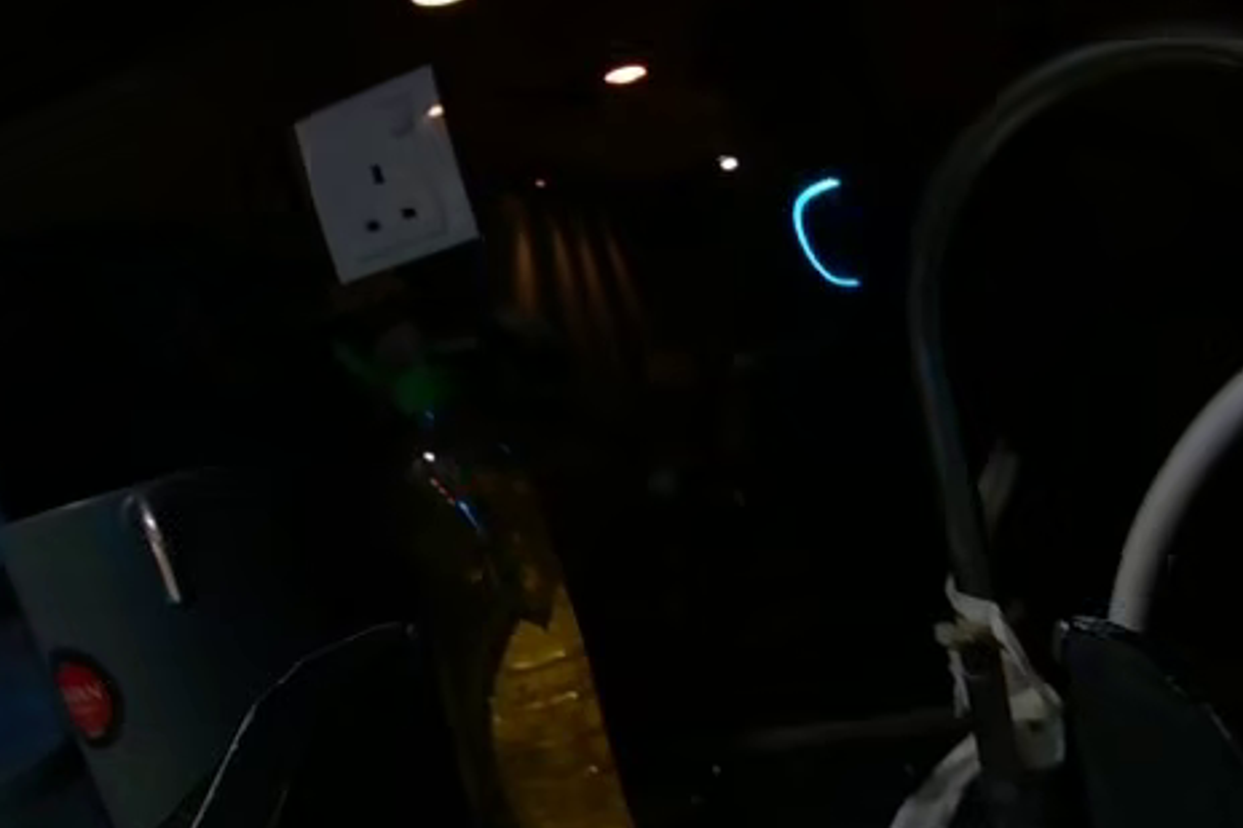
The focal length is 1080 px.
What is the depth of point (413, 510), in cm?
46.7
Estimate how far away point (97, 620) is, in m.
0.455
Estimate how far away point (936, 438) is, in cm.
40.1
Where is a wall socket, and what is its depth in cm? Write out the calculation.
Location: (389, 191)
Edge pixels: (358, 95), (412, 257)
Size in pixels = √((412 - 358)² + (257 - 95)²) = 171 px
Physical size ≈ 8.0 cm
Distance from the camera = focal length × physical size / size in pixels = 1080 × 8.0 / 171 = 50.5 cm
